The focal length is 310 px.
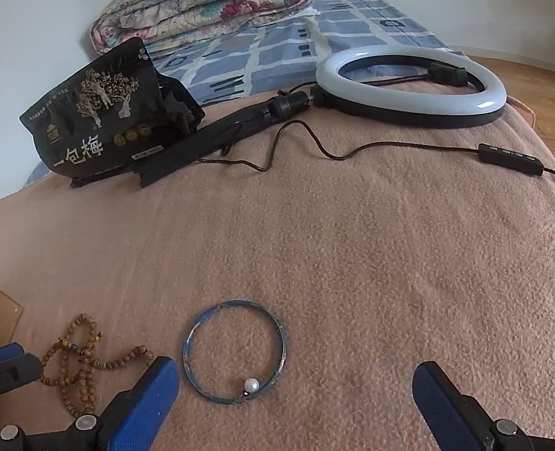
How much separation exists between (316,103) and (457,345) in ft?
0.977

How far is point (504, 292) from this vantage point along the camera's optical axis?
156 millimetres

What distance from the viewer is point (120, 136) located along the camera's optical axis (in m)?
0.319

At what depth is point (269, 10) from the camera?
779mm

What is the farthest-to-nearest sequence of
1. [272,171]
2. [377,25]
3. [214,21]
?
[214,21] → [377,25] → [272,171]

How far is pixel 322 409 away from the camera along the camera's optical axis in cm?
14.4

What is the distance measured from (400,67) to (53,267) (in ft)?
1.795

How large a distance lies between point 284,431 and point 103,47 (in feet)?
3.726

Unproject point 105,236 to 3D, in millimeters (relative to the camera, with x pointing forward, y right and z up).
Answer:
(294, -185, -6)

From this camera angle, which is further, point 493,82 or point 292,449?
point 493,82

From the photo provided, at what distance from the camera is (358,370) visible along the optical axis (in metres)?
0.154

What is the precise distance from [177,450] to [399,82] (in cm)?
44.6

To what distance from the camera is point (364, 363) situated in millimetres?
156

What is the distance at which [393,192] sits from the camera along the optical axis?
23.4cm

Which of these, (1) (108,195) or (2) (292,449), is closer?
(2) (292,449)

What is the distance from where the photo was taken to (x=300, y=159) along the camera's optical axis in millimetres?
286

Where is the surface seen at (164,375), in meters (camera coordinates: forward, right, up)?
(0.095, -0.042, -0.052)

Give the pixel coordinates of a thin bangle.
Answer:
(236, 356)
